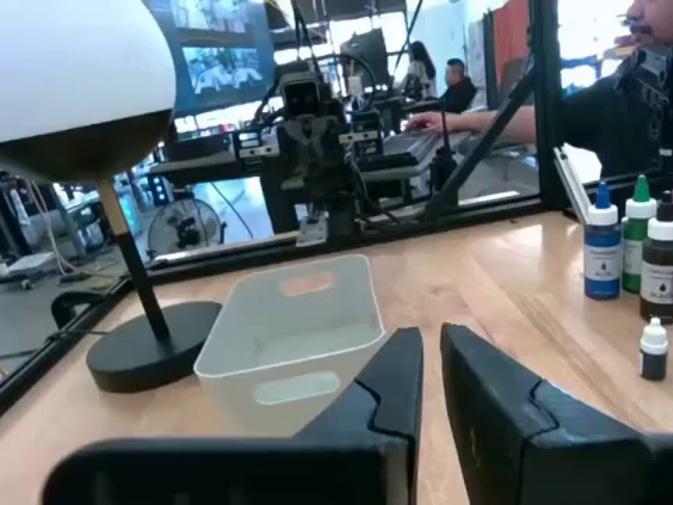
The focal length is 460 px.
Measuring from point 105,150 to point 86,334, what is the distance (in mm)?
310

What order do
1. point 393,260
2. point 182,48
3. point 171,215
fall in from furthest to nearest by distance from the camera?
point 171,215 → point 182,48 → point 393,260

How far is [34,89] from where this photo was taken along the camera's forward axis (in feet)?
1.232

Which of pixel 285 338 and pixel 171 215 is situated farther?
pixel 171 215

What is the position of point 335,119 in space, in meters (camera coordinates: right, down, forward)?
(0.001, -0.160, 0.553)

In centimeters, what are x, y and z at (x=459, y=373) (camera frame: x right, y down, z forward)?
(2.4, 2.3, 8.5)

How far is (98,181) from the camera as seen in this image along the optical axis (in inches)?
17.97

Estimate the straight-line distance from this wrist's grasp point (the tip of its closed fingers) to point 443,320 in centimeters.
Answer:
38.3

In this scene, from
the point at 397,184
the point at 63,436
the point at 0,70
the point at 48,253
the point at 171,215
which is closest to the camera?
the point at 0,70

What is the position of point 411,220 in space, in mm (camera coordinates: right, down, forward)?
(128, -53, 760)

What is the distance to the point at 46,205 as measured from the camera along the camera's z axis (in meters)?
3.955

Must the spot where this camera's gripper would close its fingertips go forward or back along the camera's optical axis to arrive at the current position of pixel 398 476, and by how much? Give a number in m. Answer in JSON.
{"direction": "back", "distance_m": 0.063}

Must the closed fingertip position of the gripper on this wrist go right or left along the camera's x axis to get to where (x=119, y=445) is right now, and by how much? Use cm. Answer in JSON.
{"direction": "left", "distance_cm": 3.9}

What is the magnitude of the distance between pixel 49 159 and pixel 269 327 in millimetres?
249

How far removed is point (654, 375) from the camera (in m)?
0.321

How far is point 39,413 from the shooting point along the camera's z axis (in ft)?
1.553

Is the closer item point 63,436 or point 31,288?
point 63,436

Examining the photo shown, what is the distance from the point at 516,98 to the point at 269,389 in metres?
0.608

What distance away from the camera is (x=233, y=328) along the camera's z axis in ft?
1.425

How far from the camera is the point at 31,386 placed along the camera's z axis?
0.528 meters

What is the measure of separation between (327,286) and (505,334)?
18.6 centimetres

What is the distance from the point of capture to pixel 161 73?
439 mm

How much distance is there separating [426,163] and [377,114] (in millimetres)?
416

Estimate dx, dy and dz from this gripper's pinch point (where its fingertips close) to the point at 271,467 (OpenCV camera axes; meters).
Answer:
(-0.027, -0.003, -0.071)

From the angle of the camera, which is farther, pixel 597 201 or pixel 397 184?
pixel 397 184

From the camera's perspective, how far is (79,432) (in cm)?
42.5

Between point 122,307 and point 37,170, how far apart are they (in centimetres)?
33.0
